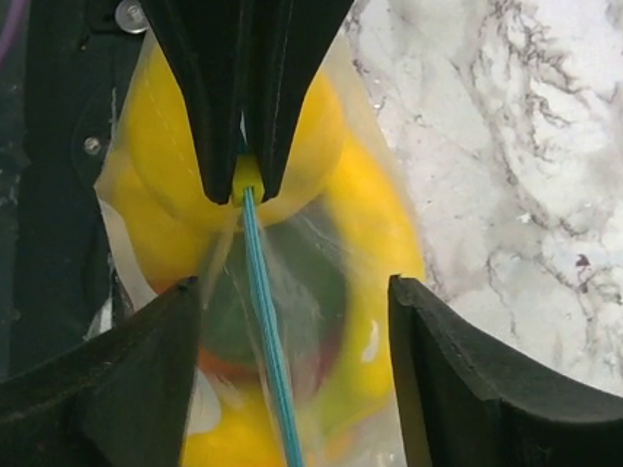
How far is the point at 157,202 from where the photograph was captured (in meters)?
0.194

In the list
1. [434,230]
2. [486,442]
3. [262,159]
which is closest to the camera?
[486,442]

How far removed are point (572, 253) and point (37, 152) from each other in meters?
0.362

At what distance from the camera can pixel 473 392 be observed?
7.5 centimetres

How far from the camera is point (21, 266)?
36.7 centimetres

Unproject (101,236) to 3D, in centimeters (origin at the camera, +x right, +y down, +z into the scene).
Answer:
(-13.5, 0.2, 36.9)

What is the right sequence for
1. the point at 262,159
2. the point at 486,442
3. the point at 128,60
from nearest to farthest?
the point at 486,442, the point at 262,159, the point at 128,60

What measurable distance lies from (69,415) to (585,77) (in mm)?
417

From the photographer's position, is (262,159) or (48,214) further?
(48,214)

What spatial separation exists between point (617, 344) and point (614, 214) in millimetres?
85

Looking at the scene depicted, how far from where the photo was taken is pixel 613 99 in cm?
39.3

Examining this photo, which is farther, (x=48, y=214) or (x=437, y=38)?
(x=437, y=38)

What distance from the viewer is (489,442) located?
0.064 m

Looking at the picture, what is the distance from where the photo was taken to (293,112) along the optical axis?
13.2cm

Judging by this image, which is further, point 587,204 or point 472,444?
point 587,204

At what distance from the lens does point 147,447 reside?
0.102 meters

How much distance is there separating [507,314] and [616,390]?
0.079m

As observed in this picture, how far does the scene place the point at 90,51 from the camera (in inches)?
15.80

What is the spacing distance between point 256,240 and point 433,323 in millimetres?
55

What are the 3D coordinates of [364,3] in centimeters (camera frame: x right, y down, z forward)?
(3.9, -16.8, 41.1)

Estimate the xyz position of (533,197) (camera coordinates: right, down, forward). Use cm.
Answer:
(14.8, -2.4, 37.6)

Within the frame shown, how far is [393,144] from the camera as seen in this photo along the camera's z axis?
0.386 m
